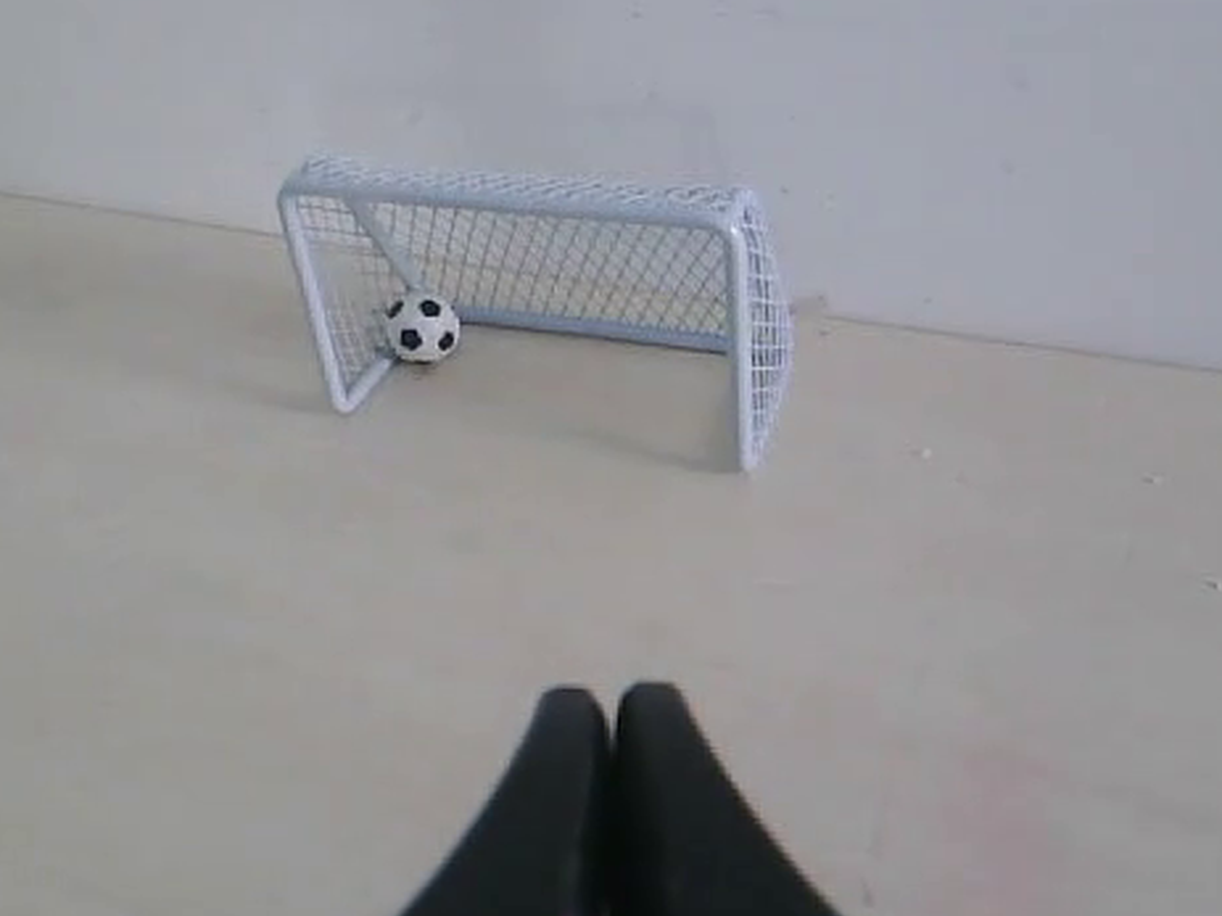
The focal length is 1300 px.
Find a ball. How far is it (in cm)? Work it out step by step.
Pixel: (423, 328)
Edges: (386, 327), (457, 327)
Size in pixels = 457 - 386 = 71 px
Actual size ~ 3.4 cm
Distance from the camera = focal length * actual size / size in pixels = 1300 * 3.4 / 71 = 62.3 cm
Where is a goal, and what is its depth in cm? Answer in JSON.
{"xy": [669, 267], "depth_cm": 61.1}
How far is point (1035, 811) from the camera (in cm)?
41.6
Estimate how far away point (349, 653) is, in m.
0.50
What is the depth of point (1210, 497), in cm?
52.2
